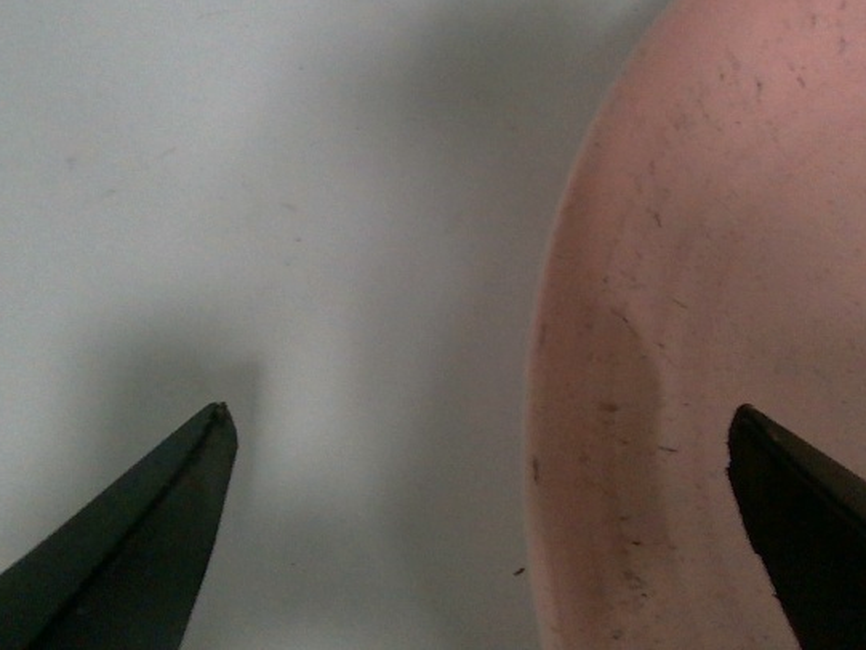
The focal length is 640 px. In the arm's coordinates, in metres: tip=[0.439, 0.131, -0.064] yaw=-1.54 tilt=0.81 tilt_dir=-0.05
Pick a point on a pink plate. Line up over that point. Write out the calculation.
Pink plate: pixel (735, 256)
Spot straight below the gripper: (449, 416)
Offset right in the image ≈ 0.053 m
Offset up in the image ≈ 0.029 m
Image right, in the arm's axes = (cos(yaw), sin(yaw)) = (cos(-1.54), sin(-1.54)) = (0.031, -1.000)
Image up, in the arm's axes = (-sin(yaw), cos(yaw)) = (1.000, 0.031)
Move = offset right * image right + offset up * image up = 0.053 * (0.031, -1.000) + 0.029 * (1.000, 0.031) = (0.031, -0.052) m
Target = tip + move = (0.439, 0.131) + (0.031, -0.052) = (0.470, 0.079) m
Distance to move = sqrt(0.031^2 + (-0.052)^2) = 0.061 m
Already lined up (within 0.02 m)? 0.061 >= 0.02, so no
